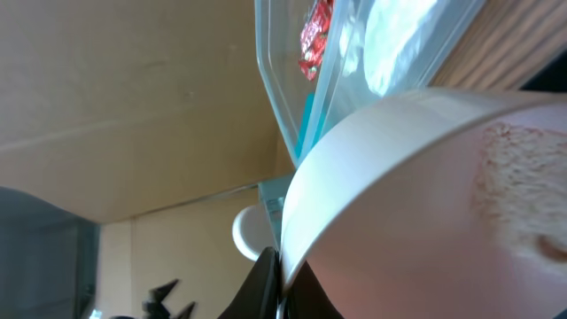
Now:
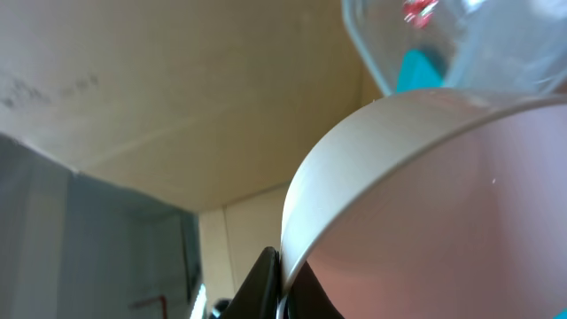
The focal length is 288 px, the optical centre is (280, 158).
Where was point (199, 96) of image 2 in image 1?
[119, 102]
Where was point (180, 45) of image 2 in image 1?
[104, 51]
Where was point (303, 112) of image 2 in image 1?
[224, 132]
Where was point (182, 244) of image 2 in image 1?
[78, 261]
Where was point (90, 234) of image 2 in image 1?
out of view
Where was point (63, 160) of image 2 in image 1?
out of view
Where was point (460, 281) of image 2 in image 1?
hidden
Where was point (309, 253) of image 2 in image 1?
on the gripper
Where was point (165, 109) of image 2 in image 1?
[77, 110]
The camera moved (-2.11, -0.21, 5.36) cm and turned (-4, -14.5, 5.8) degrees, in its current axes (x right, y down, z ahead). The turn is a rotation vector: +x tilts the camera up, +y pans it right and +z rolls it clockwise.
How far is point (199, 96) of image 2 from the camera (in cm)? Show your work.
Match in image 1: (119, 102)
Lens distortion: small
Without the rotation = (119, 102) rotated by (4, 14.5, -5.8) degrees = (198, 99)
Parallax in y = 99 - 96 = 3 px, too small to triangulate
Depth ≈ 64.9 cm
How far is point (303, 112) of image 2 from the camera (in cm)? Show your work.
Match in image 1: (224, 132)
Lens distortion: small
Without the rotation = (224, 132) rotated by (4, 14.5, -5.8) degrees = (294, 114)
Parallax in x = 294 - 303 = -9 px, too small to triangulate
Depth ≈ 81.7 cm
